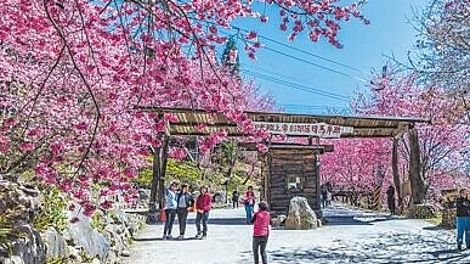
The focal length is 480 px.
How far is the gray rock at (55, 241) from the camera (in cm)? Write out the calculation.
Edges: (49, 228), (57, 257)
Physical size ≈ 32.0 cm
Size in pixels = √((57 - 49)² + (257 - 228)²) = 30 px
Depth = focal length · physical size / size in pixels = 480 · 32.0 / 30 = 512.0 cm
